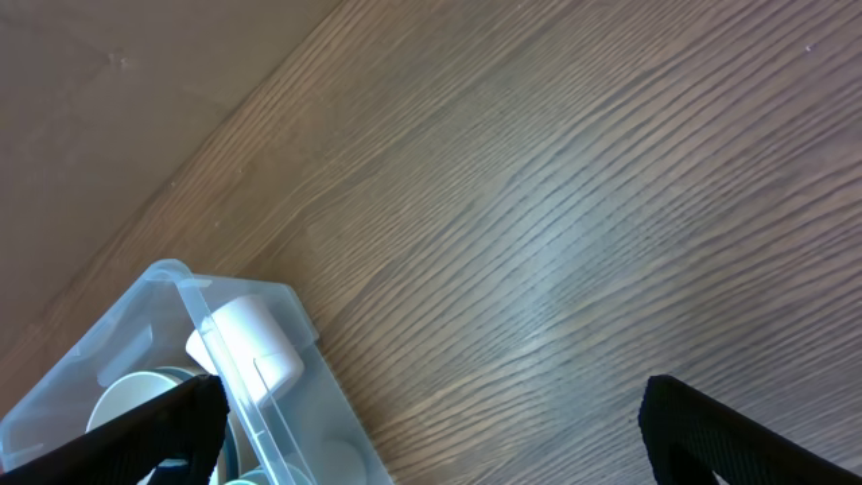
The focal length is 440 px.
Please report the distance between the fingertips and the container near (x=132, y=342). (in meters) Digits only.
0.40
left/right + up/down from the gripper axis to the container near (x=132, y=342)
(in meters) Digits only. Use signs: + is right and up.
-0.26, -0.17
